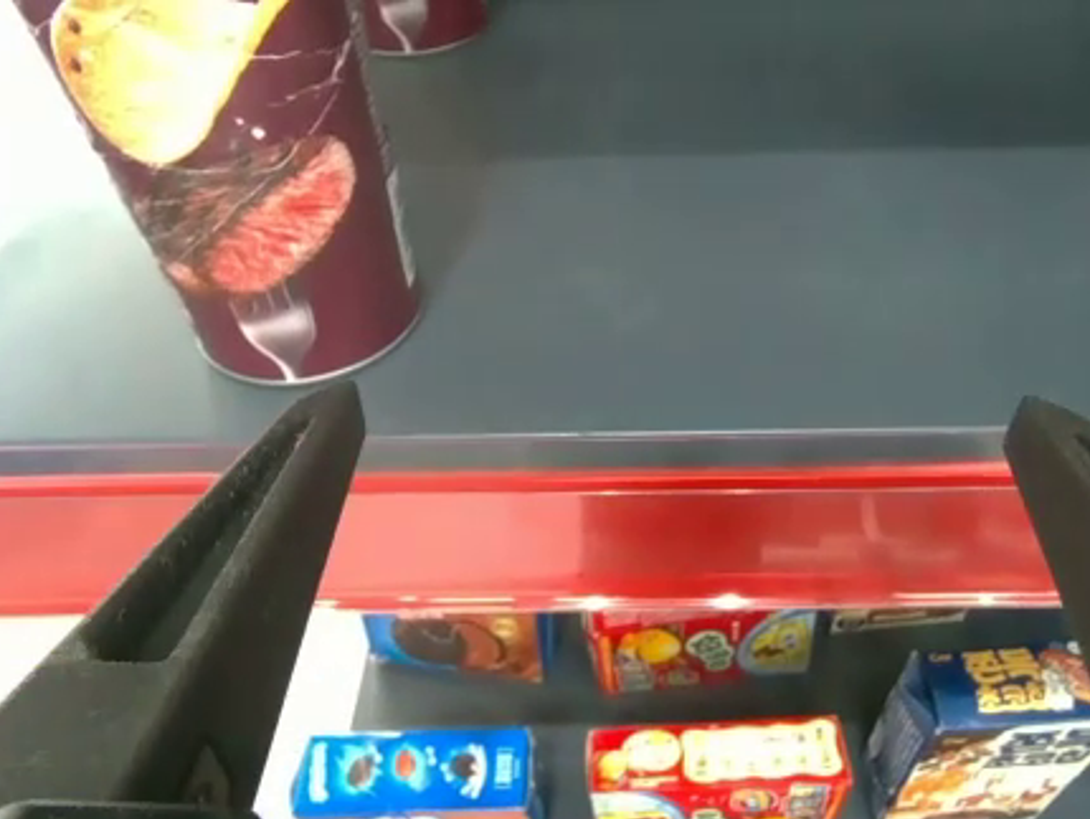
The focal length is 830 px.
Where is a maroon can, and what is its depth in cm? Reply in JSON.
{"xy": [216, 84], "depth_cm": 17.2}
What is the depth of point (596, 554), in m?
0.22
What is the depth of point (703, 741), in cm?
49.4
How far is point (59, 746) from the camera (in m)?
0.07
